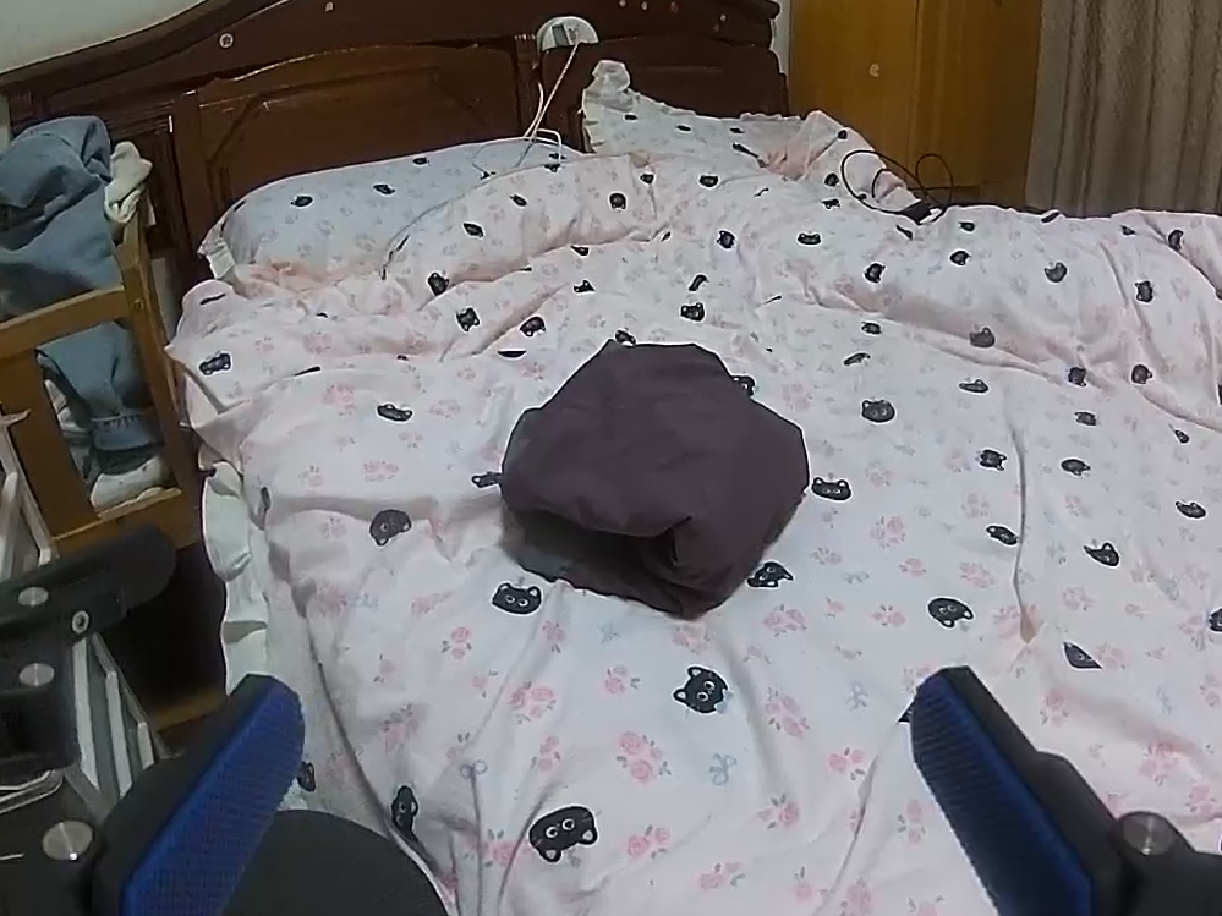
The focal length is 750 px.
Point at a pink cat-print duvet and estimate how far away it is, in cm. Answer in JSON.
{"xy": [1057, 495], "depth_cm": 55.5}
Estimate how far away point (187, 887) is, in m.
0.069
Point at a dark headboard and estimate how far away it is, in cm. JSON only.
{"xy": [396, 55], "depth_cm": 121.9}
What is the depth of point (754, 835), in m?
0.310
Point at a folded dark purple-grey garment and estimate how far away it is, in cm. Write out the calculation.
Location: (659, 477)
Edges: (555, 393), (750, 577)
Size in the image = √((750 − 555)² + (577 − 393)²) = 268 px
Actual size ≈ 17.8 cm
Distance from the camera = focal length × actual size ÷ size in the image = 750 × 17.8 ÷ 268 = 49.8 cm
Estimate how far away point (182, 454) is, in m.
0.727
